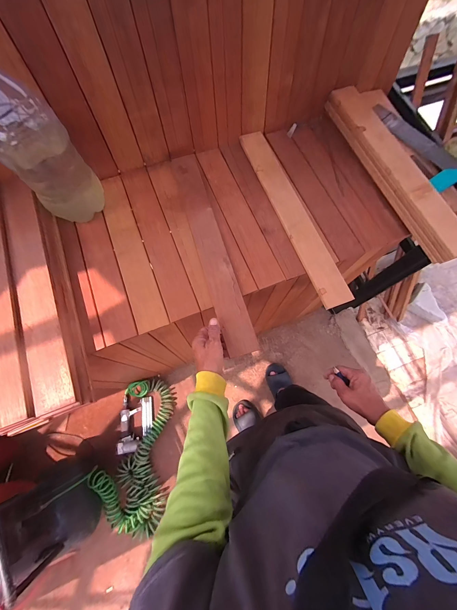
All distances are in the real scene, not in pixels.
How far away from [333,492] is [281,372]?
1044mm

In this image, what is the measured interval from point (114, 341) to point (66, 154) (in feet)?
1.17

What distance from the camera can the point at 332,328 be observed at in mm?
1376

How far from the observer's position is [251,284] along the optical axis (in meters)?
0.56

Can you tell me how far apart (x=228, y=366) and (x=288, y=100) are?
1.09m

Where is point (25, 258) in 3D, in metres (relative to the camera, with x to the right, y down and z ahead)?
(-0.401, -0.092, 0.503)

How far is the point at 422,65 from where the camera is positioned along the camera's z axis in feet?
2.31

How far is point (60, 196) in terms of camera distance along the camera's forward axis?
0.52 m

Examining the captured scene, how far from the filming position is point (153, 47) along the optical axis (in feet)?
1.56

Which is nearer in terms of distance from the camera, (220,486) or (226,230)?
(220,486)

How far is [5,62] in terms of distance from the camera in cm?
42.3

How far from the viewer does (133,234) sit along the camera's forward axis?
0.60 metres

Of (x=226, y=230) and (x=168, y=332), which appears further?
(x=168, y=332)

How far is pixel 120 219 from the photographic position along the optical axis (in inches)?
23.88

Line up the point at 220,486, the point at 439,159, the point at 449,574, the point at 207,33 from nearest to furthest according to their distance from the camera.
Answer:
the point at 449,574 → the point at 220,486 → the point at 207,33 → the point at 439,159

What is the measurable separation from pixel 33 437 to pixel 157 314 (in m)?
1.13

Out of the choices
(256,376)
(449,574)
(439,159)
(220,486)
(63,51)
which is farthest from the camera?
(256,376)

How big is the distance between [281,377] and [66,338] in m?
1.02

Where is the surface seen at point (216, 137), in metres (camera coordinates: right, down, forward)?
(-0.032, -0.435, 0.661)

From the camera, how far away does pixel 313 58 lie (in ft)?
1.93

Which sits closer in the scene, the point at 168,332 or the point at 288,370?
the point at 168,332

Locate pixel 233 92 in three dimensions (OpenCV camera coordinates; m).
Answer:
(0.012, -0.490, 0.588)

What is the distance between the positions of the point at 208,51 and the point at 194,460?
0.74m
